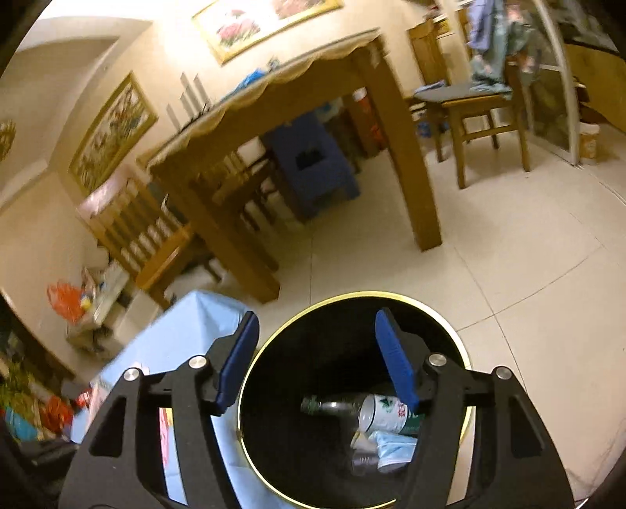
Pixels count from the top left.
Input: Which is nearest the camera out of the spot at (285, 411) and the spot at (360, 200)?
(a) the spot at (360, 200)
(b) the spot at (285, 411)
Output: (b)
Input: which of the spot at (138, 300) and the spot at (322, 85) does the camera see from farther away
(a) the spot at (138, 300)
(b) the spot at (322, 85)
Output: (a)
Input: How far into the scene is the spot at (303, 359), counting from the camera?
(a) 5.7 inches
(b) 1.3 inches
(c) 2.7 inches
(d) 11.6 inches
Output: (d)
Input: how far is it the spot at (303, 359) to the spot at (360, 200)
(a) 30.2 inches
(b) 47.4 inches
Output: (b)
Input: Please report the distance between the lens and the spot at (306, 273).
(a) 24.0 inches
(b) 43.9 inches
Output: (b)
Input: How far off is the spot at (224, 274) from whoever took this picture?
(a) 84.1 inches
(b) 57.0 inches
Output: (b)
